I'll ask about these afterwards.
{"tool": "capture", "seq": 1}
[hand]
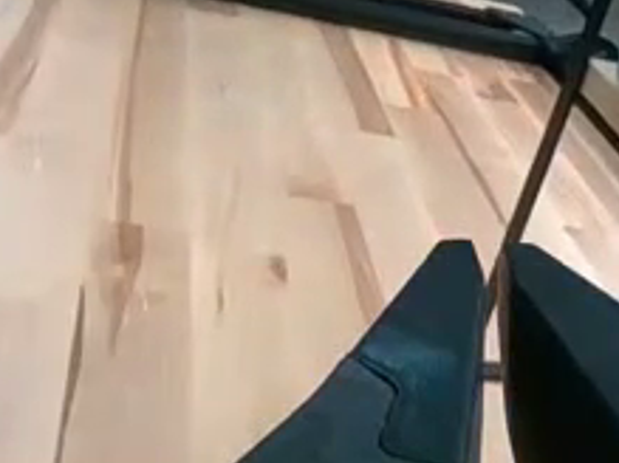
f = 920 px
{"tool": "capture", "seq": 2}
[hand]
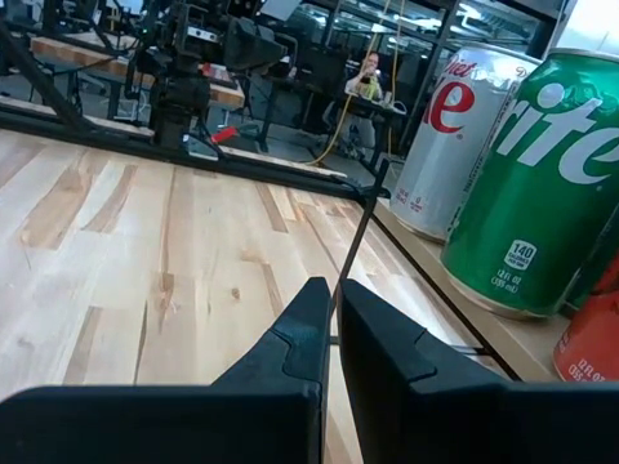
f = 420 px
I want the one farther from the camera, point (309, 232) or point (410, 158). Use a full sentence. Of point (309, 232) and point (410, 158), the camera is farther from point (309, 232).
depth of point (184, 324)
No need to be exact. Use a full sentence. The depth at point (184, 324) is 13 inches.
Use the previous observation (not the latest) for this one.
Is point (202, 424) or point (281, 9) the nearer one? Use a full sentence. Comparing how far point (202, 424) and point (281, 9) are from the camera, the nearer is point (202, 424).
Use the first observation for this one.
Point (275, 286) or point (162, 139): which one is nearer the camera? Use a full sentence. Between point (162, 139) and point (275, 286), the nearer to the camera turns out to be point (275, 286).
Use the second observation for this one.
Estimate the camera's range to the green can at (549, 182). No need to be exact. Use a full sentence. By my estimate, the green can at (549, 182) is 7 inches from the camera.
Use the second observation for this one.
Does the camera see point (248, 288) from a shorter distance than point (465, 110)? no
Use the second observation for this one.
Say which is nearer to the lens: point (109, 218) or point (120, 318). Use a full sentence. Comparing point (109, 218) and point (120, 318), the smaller distance from the camera belongs to point (120, 318).
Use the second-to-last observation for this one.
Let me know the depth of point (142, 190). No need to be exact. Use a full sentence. Measured from the camera, point (142, 190) is 17 inches away.
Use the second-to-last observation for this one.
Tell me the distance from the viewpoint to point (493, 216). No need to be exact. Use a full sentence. The camera sees point (493, 216) at a depth of 19 inches.
